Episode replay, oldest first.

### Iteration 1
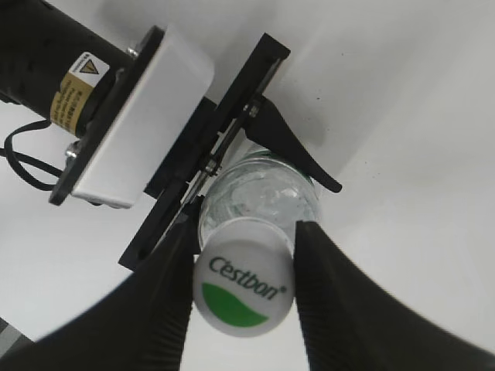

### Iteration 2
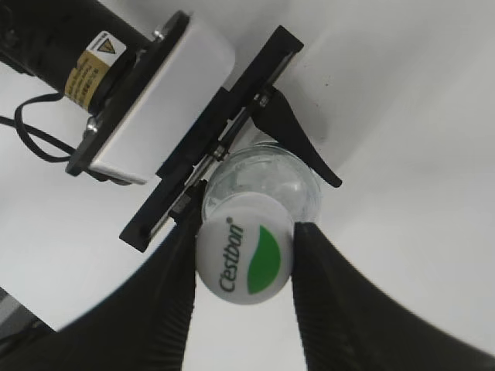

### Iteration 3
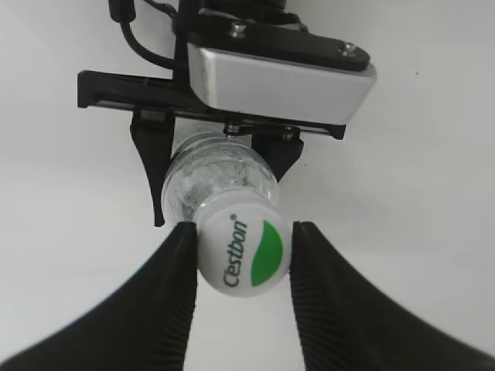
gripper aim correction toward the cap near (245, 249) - left by 0 mm, up by 11 mm
